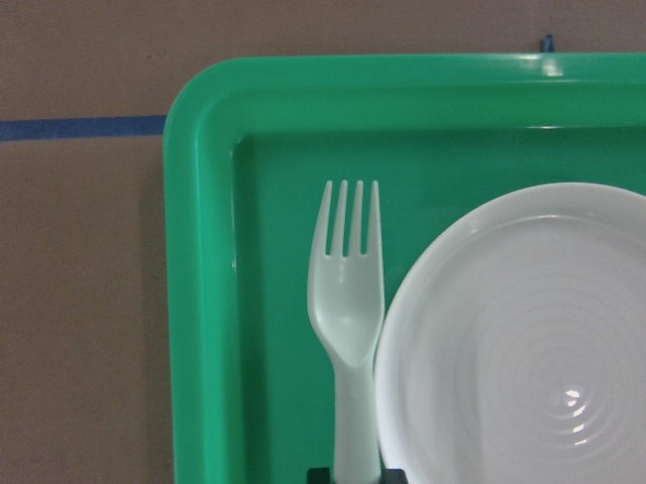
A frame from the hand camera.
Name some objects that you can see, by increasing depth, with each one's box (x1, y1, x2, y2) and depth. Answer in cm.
1. white plate: [375, 184, 646, 484], 22.4 cm
2. green tray: [165, 54, 646, 484], 22.6 cm

